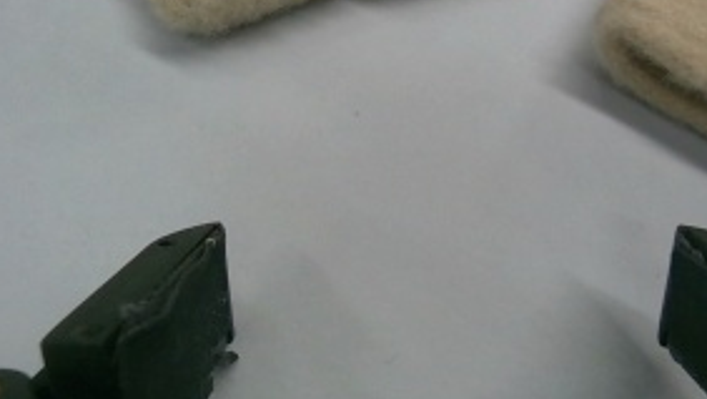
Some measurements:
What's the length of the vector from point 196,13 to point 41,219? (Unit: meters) 0.056 m
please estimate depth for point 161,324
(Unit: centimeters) 6.8 cm
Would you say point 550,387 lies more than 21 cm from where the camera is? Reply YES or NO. NO
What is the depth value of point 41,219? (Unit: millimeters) 117 mm
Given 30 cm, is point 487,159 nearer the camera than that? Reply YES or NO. YES
